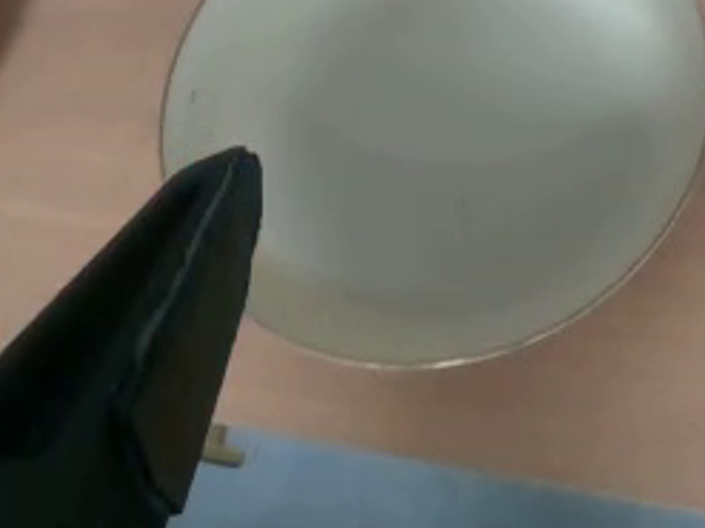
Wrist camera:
Prompt: Need depth of the shallow cream dish at pixel <440, 107> from the camera. Round it. Write numbers in words.
Response: twenty-six centimetres

Prompt: Work out how far the spot at pixel <597, 201> is from the camera's viewpoint. Round it. Write numbers in words.
Response: twenty-four centimetres

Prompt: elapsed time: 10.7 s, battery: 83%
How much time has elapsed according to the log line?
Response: The elapsed time is 10.7 s.

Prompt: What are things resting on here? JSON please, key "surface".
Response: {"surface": "pinkish-tan, wood-like tabletop"}

Prompt: Looking at this photo, what's the depth of the spot at pixel <47, 75>? Round it. Write numbers in words.
Response: thirty centimetres

Prompt: How far from the spot at pixel <577, 309> is the shallow cream dish at pixel <440, 107>? Round it. Write numbers in words.
Response: seven centimetres

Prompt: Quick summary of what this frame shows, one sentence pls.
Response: A dark gripper finger reaches in from the lower left next to a round, pale dish on a pinkish-tan surface, with a blue area along the bottom edge.

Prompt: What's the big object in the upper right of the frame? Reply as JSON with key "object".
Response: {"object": "round pale dish with a thin darker rim"}

